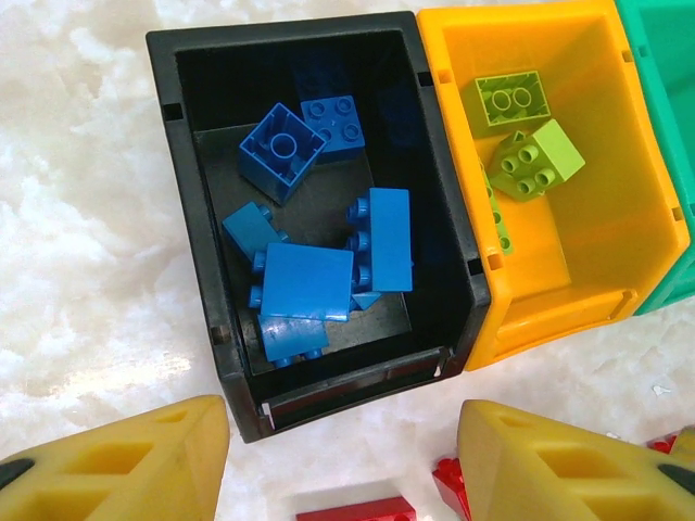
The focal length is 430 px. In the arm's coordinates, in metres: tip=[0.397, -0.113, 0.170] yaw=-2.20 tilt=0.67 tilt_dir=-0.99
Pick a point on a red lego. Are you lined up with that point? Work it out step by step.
Red lego: pixel (447, 474)
Going straight down, the gripper lands at: (276, 371)
Offset right in the image ≈ 0.099 m
Offset up in the image ≈ -0.060 m
Image right, in the arm's axes = (cos(yaw), sin(yaw)) = (cos(-2.20), sin(-2.20)) = (-0.589, -0.808)
Image up, in the arm's axes = (-sin(yaw), cos(yaw)) = (0.808, -0.589)
Move = offset right · image right + offset up · image up = 0.099 · (-0.589, -0.808) + (-0.060) · (0.808, -0.589) = (-0.107, -0.045) m
Goal = tip + move = (0.397, -0.113) + (-0.107, -0.045) = (0.290, -0.158) m
Distance to move = √((-0.107)² + (-0.045)²) = 0.116 m
Lined up (within 0.02 m)? 0.116 ≥ 0.02, so no
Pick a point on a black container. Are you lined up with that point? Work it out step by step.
Black container: pixel (220, 76)
Going straight down, the gripper lands at: (276, 371)
Offset right in the image ≈ -0.034 m
Offset up in the image ≈ 0.135 m
Image right, in the arm's axes = (cos(yaw), sin(yaw)) = (cos(-2.20), sin(-2.20)) = (-0.589, -0.808)
Image up, in the arm's axes = (-sin(yaw), cos(yaw)) = (0.808, -0.589)
Move = offset right · image right + offset up · image up = -0.034 · (-0.589, -0.808) + 0.135 · (0.808, -0.589) = (0.129, -0.052) m
Goal = tip + move = (0.397, -0.113) + (0.129, -0.052) = (0.526, -0.165) m
Distance to move = √(0.129² + (-0.052)²) = 0.139 m
Lined up (within 0.02 m)? 0.139 ≥ 0.02, so no
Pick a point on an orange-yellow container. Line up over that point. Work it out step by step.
Orange-yellow container: pixel (597, 241)
Going straight down, the gripper lands at: (276, 371)
Offset right in the image ≈ 0.194 m
Offset up in the image ≈ 0.075 m
Image right, in the arm's axes = (cos(yaw), sin(yaw)) = (cos(-2.20), sin(-2.20)) = (-0.589, -0.808)
Image up, in the arm's axes = (-sin(yaw), cos(yaw)) = (0.808, -0.589)
Move = offset right · image right + offset up · image up = 0.194 · (-0.589, -0.808) + 0.075 · (0.808, -0.589) = (-0.054, -0.201) m
Goal = tip + move = (0.397, -0.113) + (-0.054, -0.201) = (0.343, -0.314) m
Distance to move = √((-0.054)² + (-0.201)²) = 0.208 m
Lined up already (within 0.02 m)? 0.208 ≥ 0.02, so no
